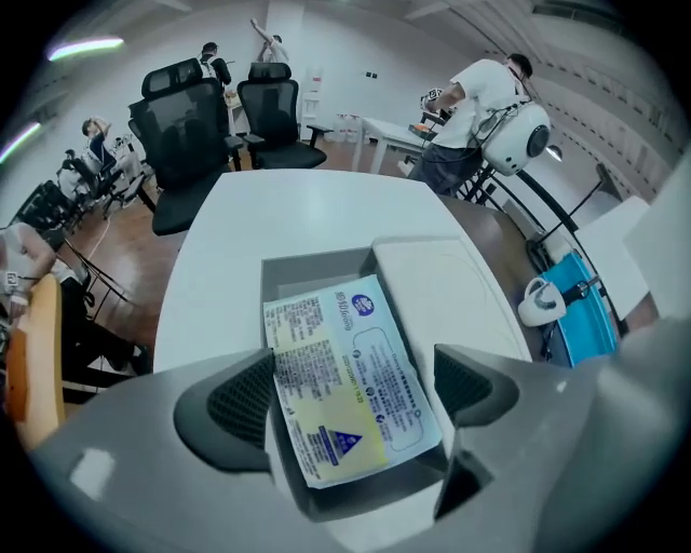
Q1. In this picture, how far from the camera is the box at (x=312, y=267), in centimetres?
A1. 19 centimetres.

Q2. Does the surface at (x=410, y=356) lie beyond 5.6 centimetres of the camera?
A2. Yep.

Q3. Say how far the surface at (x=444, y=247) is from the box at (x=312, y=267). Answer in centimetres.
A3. 17 centimetres.

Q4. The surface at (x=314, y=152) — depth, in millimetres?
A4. 1162 millimetres.

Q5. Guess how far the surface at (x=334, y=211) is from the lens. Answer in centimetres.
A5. 30 centimetres.

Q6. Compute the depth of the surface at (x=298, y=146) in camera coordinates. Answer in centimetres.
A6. 120 centimetres.

